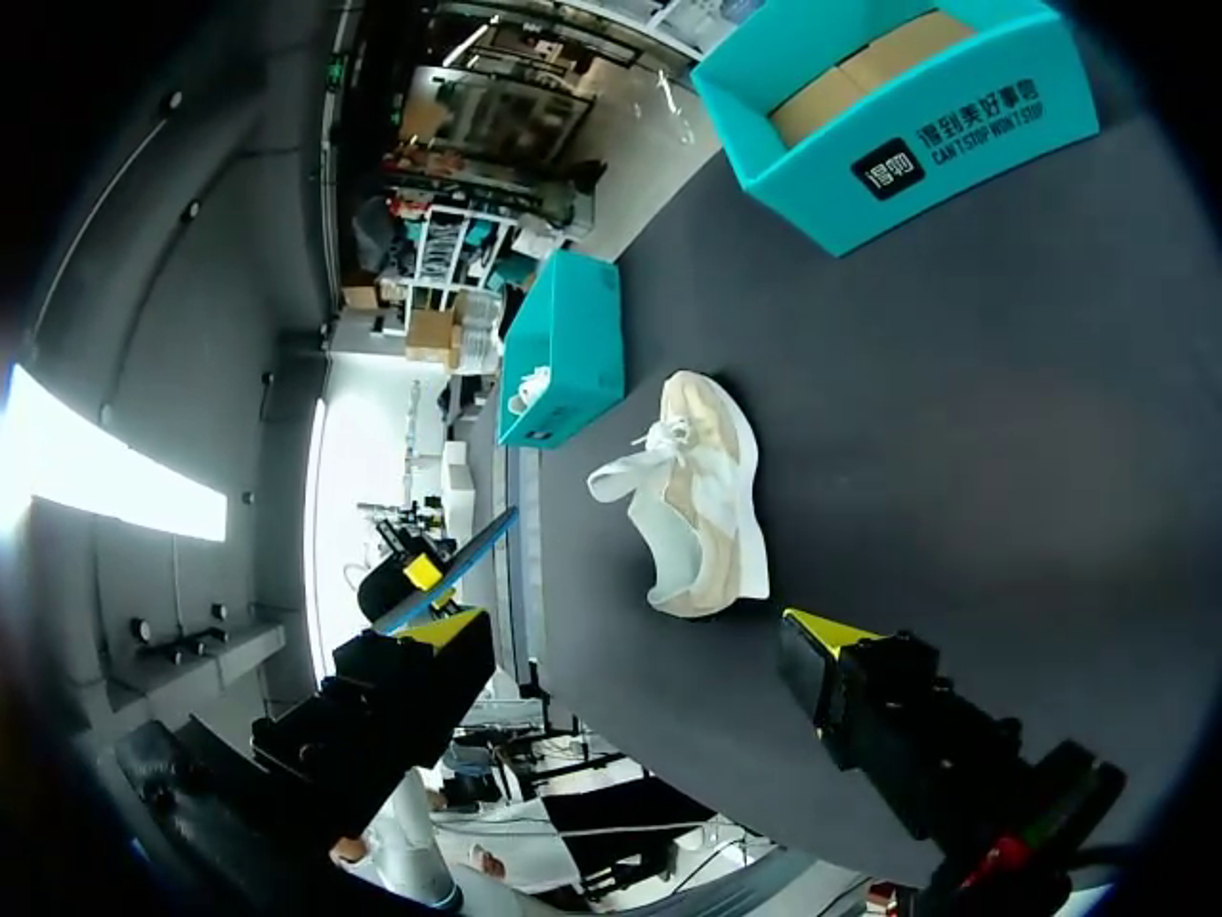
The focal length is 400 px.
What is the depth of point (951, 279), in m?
0.231
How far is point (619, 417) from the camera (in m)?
0.699
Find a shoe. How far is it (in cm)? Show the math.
Location: (690, 482)
Endpoints: (652, 425), (744, 597)
Span in pixels = √((744 − 652)² + (597 − 425)²) = 195 px
Real span ≈ 20.6 cm
Distance = focal length × real span / span in pixels = 400 × 20.6 / 195 = 42.3 cm
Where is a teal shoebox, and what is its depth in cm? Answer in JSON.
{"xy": [850, 167], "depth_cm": 21.4}
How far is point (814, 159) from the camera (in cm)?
21.4
